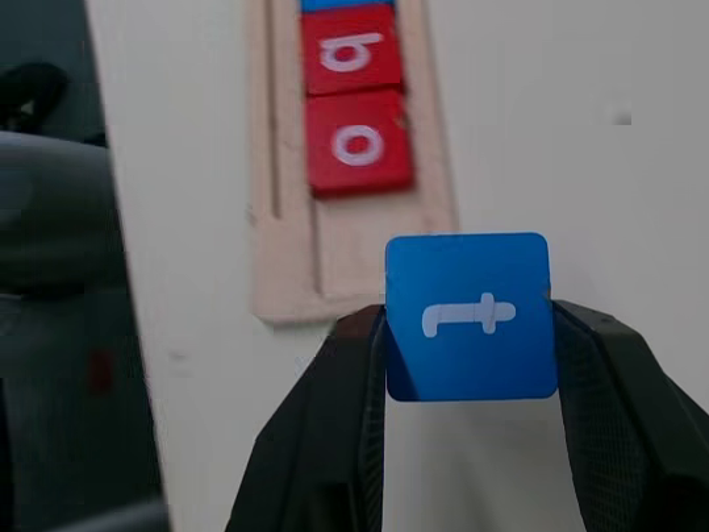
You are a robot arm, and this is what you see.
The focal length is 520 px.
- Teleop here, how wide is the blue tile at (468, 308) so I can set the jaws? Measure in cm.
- 3.0 centimeters
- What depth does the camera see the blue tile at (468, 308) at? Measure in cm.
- 9.5 centimeters
